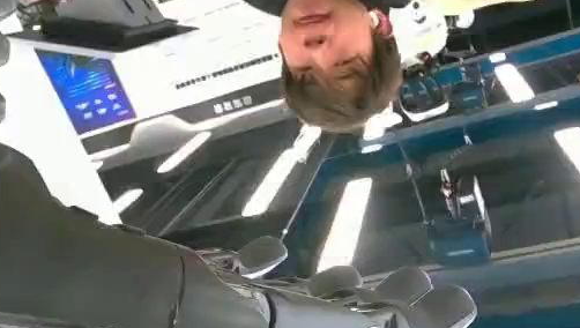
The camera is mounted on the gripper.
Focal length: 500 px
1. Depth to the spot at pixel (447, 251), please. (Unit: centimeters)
The spot at pixel (447, 251) sits about 215.7 centimeters away.
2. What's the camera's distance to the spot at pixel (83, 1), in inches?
That's 50.2 inches.
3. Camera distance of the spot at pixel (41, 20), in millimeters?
1309 millimeters or so.
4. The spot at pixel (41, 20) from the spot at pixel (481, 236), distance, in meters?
Close to 1.784 meters.
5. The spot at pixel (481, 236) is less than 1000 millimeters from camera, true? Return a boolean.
False
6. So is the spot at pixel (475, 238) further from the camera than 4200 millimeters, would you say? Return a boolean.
False
